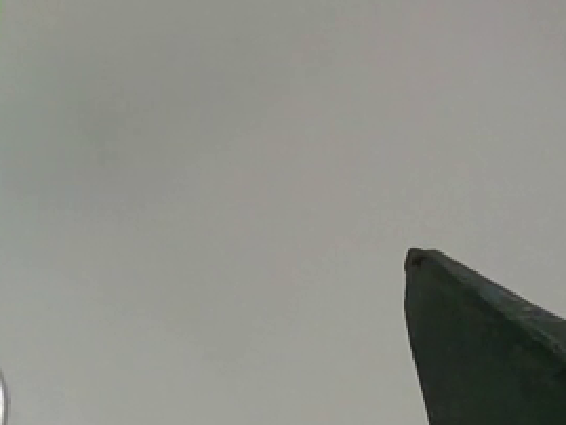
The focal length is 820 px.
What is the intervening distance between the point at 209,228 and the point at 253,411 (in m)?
0.09

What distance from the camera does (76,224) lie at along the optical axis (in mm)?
409

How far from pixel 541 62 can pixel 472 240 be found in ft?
0.32

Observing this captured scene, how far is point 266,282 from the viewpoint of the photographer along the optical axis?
40.5cm

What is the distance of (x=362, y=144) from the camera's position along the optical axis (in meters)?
0.42

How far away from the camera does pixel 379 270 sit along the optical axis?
1.333 ft

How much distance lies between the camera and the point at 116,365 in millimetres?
398

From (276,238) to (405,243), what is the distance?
62 mm

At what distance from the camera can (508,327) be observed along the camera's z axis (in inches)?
4.37

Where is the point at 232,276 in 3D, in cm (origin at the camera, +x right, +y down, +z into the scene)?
(-2.6, 3.1, 40.5)

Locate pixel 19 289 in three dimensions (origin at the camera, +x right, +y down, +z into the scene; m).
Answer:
(-0.133, 0.039, 0.404)

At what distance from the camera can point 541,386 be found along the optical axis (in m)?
0.10

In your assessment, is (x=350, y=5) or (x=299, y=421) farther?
(x=350, y=5)

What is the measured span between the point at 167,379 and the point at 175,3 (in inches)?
7.66

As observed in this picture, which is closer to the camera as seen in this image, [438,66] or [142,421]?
[142,421]

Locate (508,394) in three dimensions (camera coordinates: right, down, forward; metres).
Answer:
(0.028, 0.023, 0.111)

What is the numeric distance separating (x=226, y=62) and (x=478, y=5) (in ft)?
0.43

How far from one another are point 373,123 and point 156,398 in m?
0.17

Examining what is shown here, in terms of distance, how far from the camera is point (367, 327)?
1.319 ft

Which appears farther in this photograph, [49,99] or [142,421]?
[49,99]

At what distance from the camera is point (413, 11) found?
16.83 inches
